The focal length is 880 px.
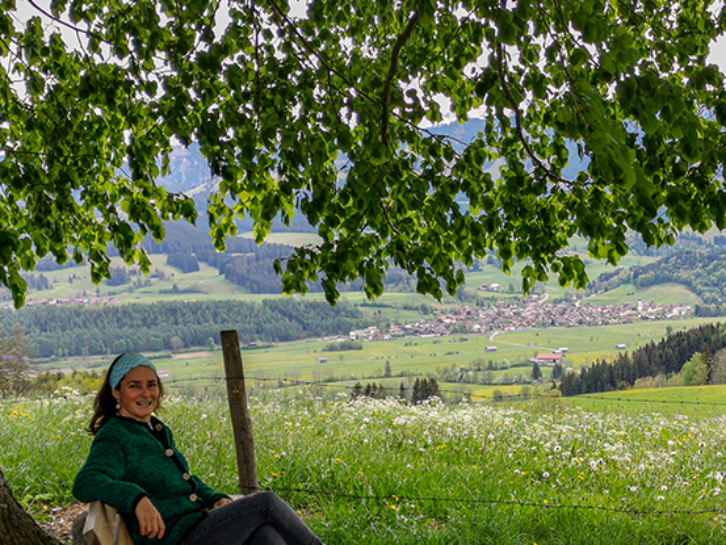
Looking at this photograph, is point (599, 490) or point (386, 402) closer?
point (599, 490)

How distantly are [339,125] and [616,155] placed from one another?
2915 mm

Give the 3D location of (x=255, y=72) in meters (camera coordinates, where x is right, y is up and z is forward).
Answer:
(-0.73, 1.38, 6.44)

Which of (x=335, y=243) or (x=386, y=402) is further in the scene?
(x=386, y=402)

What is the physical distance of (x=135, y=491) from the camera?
14.2ft

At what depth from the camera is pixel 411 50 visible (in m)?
6.31

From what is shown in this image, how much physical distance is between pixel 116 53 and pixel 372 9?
1941 mm

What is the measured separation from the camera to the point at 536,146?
21.9 feet

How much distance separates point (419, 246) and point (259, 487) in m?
2.66

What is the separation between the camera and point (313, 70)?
21.3ft

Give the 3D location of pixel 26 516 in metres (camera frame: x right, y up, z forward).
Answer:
(-1.63, -1.20, 4.43)

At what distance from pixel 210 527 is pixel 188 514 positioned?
160 millimetres

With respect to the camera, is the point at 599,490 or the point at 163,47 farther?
the point at 599,490

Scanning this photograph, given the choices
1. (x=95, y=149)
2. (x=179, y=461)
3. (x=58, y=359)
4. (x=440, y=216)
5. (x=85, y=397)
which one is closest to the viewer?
(x=179, y=461)

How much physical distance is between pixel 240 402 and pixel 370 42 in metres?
3.03

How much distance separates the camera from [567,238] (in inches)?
280

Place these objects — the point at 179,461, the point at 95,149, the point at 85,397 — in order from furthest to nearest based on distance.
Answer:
the point at 85,397 → the point at 95,149 → the point at 179,461

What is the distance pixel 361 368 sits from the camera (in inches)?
2854

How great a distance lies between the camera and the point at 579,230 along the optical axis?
6514mm

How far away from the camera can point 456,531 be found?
7084 millimetres

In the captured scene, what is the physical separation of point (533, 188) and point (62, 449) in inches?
243

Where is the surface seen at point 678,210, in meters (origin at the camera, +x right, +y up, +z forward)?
(2.00, 0.40, 5.43)

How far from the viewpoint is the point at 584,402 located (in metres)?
15.7
